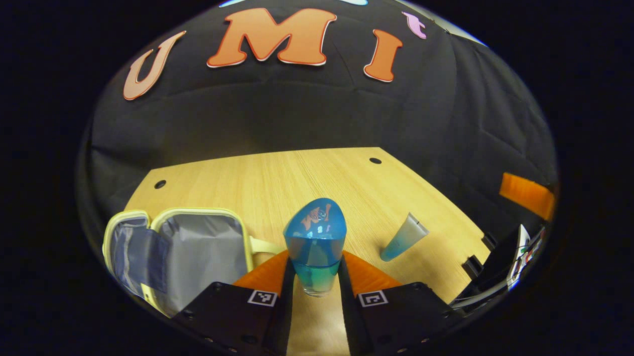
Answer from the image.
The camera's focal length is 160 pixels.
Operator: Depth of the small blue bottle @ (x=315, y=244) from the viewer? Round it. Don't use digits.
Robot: nine centimetres
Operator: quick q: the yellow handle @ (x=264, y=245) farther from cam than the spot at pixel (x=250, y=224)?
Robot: no
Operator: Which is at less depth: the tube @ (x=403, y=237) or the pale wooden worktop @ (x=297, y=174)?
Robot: the tube
